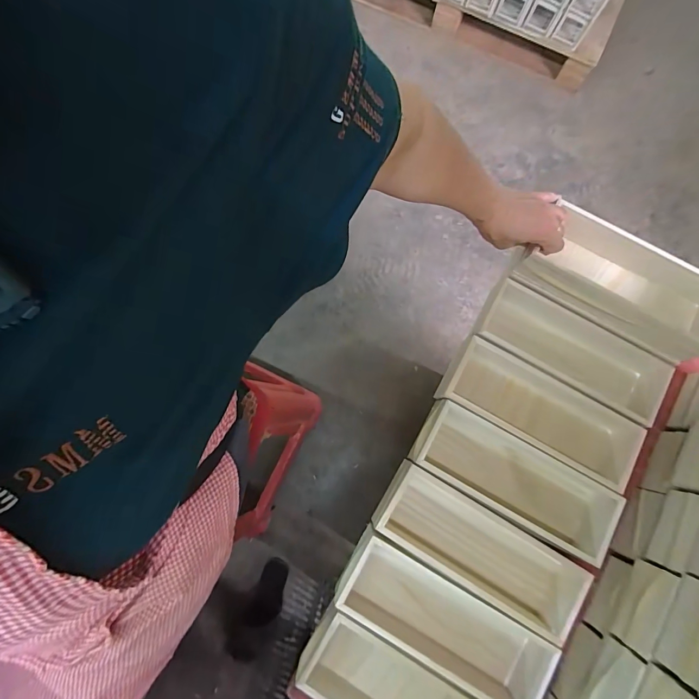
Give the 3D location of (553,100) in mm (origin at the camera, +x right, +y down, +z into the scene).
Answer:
(672, -818, 1228)

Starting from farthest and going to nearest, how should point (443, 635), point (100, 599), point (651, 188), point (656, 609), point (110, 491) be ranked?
point (651, 188) > point (443, 635) > point (656, 609) > point (100, 599) > point (110, 491)

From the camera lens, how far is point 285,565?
0.949 metres

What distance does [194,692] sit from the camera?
35.28 inches

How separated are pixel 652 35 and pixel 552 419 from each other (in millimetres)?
1541

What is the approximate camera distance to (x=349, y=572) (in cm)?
50.7

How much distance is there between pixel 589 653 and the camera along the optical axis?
510 mm

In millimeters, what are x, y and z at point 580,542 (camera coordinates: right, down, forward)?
(336, 281, 542)

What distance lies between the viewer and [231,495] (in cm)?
37.3

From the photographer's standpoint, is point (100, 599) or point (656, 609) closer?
point (100, 599)

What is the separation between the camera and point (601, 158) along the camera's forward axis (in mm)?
1231

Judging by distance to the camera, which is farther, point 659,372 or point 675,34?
point 675,34

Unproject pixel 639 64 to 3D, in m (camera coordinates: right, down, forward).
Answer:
(0.982, -0.965, 1.264)

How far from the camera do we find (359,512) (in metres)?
0.987

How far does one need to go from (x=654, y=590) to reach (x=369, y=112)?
2.055 feet

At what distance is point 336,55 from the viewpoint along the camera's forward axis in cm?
15.5

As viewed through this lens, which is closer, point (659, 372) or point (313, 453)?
point (659, 372)

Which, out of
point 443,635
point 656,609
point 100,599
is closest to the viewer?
point 100,599

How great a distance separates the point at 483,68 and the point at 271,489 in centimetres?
146.5

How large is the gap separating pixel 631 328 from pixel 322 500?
0.800 metres

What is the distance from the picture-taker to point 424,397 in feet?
3.371

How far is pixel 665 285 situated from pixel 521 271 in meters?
0.220

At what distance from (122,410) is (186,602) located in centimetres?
30.9
